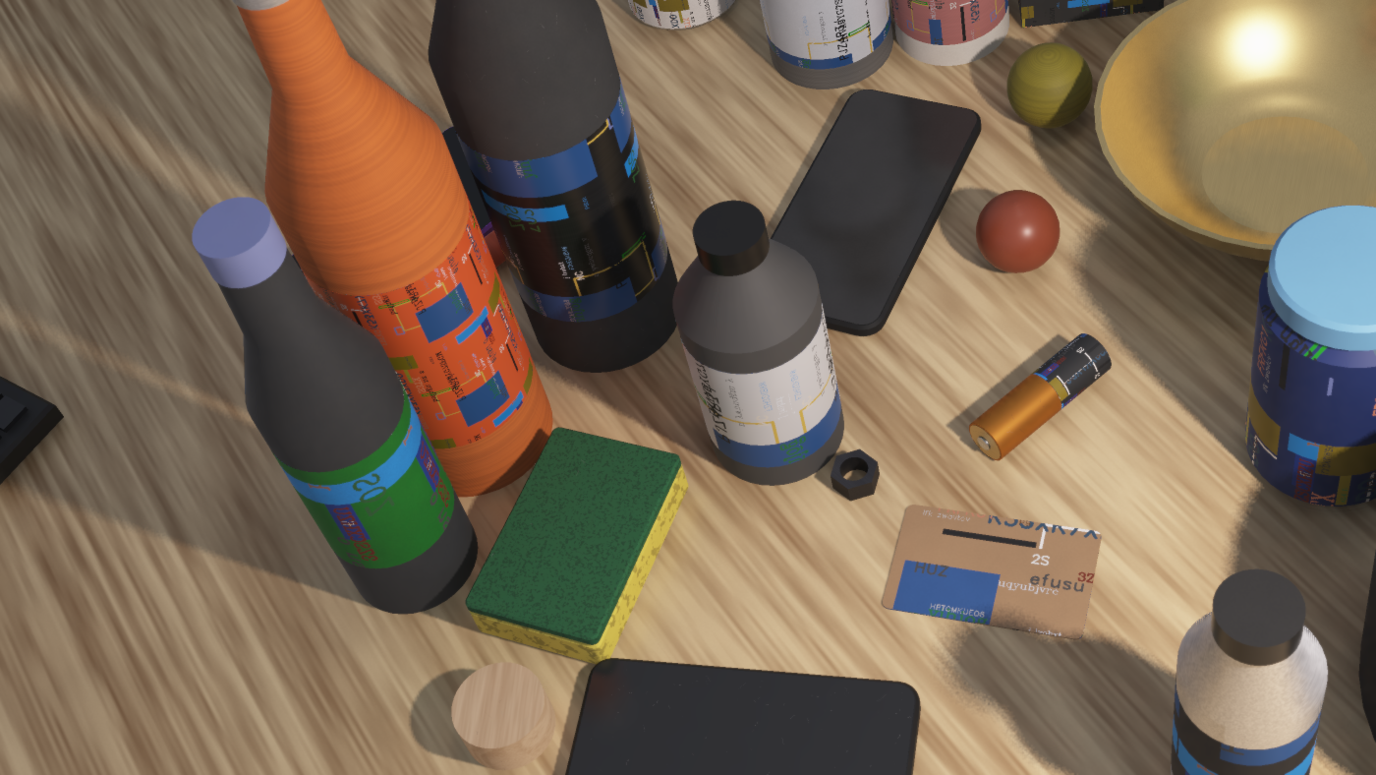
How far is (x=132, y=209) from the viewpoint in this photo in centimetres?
104.1

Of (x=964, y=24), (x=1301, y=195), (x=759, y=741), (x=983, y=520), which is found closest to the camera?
(x=759, y=741)

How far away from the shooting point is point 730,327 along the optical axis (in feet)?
2.530

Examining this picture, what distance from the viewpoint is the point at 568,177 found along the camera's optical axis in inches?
31.65

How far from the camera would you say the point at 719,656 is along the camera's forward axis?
0.803m

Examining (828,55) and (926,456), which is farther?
(828,55)

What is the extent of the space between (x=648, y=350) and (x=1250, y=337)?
283mm

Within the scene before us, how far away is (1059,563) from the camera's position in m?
0.800

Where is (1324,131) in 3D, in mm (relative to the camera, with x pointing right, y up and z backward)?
(313, 126, -915)

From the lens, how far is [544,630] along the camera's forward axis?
80.2 centimetres

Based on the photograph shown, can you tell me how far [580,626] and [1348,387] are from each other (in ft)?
1.075

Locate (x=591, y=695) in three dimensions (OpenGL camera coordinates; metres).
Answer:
(-0.041, -0.131, -0.794)

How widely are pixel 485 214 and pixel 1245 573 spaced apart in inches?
18.93

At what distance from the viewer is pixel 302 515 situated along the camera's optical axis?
2.921ft

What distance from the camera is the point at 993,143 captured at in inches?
37.59

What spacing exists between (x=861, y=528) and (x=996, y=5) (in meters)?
0.311

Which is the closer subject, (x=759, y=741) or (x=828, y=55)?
(x=759, y=741)

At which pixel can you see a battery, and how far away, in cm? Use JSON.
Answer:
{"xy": [1040, 396], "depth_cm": 83.1}

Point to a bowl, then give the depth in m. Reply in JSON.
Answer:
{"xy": [1243, 115], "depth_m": 0.929}
